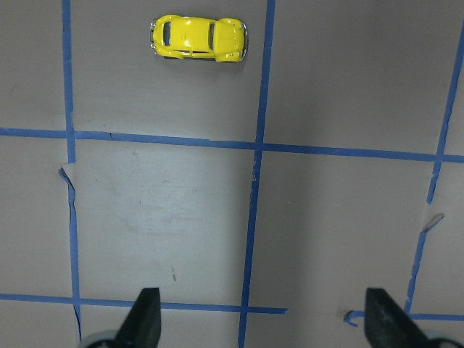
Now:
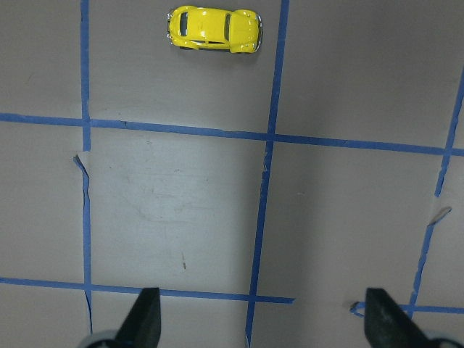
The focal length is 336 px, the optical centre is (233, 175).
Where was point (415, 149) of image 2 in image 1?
[406, 156]
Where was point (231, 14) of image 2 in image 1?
[215, 22]
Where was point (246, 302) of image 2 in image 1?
[238, 313]
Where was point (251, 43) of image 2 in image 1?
[237, 51]
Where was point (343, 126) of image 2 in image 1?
[332, 134]
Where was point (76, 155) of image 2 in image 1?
[61, 168]
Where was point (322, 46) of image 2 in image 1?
[309, 53]
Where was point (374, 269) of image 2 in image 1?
[367, 277]
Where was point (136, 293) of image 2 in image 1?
[126, 305]
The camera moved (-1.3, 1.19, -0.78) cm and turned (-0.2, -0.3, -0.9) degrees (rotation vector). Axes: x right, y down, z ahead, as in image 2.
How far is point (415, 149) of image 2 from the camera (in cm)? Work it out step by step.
Match in image 1: (406, 156)
Lens distortion: small
With the camera's turn undone = (406, 156) rotated by (0.2, 0.3, 0.9) degrees = (409, 158)
Disparity in y = 158 - 149 = 9 px, too small to triangulate
Depth ≈ 45.4 cm
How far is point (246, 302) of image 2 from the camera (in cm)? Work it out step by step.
Match in image 1: (238, 313)
Lens distortion: small
With the camera's turn undone = (238, 313) rotated by (0.2, 0.3, 0.9) degrees = (238, 312)
Disparity in y = 312 - 302 = 10 px
Pixels from centre = 312 - 175 = 137 px
Depth = (focal length * move down - pixels from centre * move ahead) / disparity = (336 * 1.19 - 137 * (-0.78)) / 10 = (399.84 - (-106.86)) / 10 = 506.7 / 10 = 50.7 cm
